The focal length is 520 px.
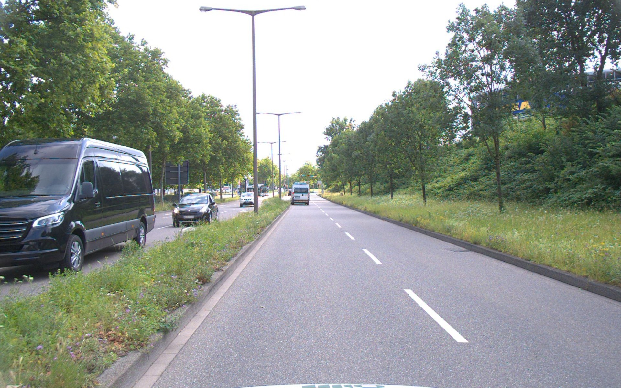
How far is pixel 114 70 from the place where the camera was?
22.8 m

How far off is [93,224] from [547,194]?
17889 millimetres

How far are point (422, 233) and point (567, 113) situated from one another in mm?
11586

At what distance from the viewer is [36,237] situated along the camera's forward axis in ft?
32.9

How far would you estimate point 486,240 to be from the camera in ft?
46.3

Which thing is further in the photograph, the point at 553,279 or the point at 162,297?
the point at 553,279

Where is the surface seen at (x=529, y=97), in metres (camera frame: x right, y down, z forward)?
(12.55, -5.23, 30.59)

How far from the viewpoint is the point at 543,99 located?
87.6 ft

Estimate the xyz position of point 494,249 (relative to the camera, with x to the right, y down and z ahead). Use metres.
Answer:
(4.49, 1.41, 13.13)

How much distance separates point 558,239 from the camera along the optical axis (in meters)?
12.3

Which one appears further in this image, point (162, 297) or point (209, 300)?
point (209, 300)

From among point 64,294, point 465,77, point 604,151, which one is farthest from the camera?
point 465,77

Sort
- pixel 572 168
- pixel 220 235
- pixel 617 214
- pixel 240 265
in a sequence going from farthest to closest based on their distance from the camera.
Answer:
1. pixel 572 168
2. pixel 617 214
3. pixel 220 235
4. pixel 240 265

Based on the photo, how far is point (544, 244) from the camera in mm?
10698

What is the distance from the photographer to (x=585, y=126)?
2354 cm

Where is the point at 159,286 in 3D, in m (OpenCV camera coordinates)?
(-1.90, 1.11, 6.33)

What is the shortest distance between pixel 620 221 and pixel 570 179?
23.2ft

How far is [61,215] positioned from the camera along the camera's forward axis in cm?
1020

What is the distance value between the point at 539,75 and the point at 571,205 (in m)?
8.78

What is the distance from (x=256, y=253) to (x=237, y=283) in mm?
4482

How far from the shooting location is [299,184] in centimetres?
6248

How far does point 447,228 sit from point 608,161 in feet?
25.1

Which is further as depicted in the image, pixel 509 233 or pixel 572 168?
pixel 572 168
